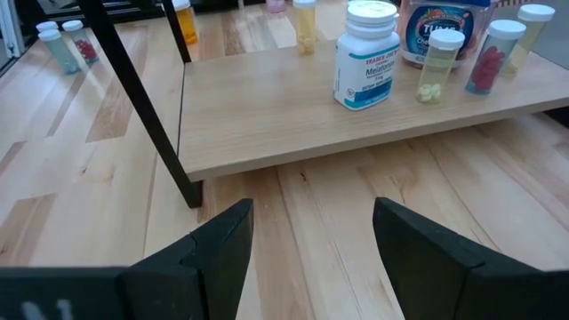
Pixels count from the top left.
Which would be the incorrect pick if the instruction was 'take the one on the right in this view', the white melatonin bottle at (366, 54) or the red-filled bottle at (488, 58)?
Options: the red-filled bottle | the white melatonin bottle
the white melatonin bottle
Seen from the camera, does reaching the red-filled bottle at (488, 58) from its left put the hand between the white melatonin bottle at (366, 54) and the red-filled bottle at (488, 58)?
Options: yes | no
yes
